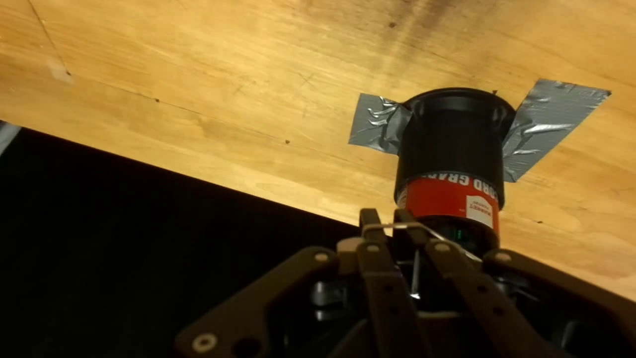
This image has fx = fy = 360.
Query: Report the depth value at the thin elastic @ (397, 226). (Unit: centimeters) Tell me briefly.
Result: Depth: 15.6 cm.
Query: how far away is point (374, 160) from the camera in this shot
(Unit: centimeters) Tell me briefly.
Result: About 37.6 cm.
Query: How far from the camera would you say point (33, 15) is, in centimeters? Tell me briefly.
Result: Its depth is about 29.9 cm.
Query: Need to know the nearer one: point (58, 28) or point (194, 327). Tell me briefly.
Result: Point (194, 327) is closer.
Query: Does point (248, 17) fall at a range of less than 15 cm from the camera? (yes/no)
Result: No.
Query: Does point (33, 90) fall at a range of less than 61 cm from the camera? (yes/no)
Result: Yes.
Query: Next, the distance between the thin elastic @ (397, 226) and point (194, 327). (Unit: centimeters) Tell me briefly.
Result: Roughly 9.5 cm in a straight line.
